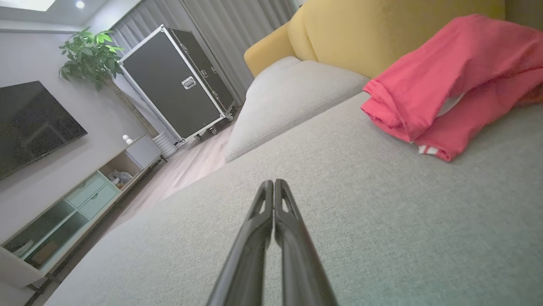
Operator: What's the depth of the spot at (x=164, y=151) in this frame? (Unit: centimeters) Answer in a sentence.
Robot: In this image, the depth of the spot at (x=164, y=151) is roughly 327.7 centimeters.
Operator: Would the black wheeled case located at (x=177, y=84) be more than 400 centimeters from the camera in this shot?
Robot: Nope
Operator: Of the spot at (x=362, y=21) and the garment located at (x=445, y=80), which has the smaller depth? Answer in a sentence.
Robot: Between the spot at (x=362, y=21) and the garment located at (x=445, y=80), the one closer to the camera is the garment located at (x=445, y=80).
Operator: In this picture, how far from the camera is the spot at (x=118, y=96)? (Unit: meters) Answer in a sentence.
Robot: In camera coordinates, the spot at (x=118, y=96) has a depth of 2.974 meters.
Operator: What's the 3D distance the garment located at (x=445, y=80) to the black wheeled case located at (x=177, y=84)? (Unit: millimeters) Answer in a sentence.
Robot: Taking depth into account, the garment located at (x=445, y=80) and the black wheeled case located at (x=177, y=84) are 2790 millimeters apart.
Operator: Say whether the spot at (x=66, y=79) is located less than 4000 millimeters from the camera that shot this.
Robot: Yep
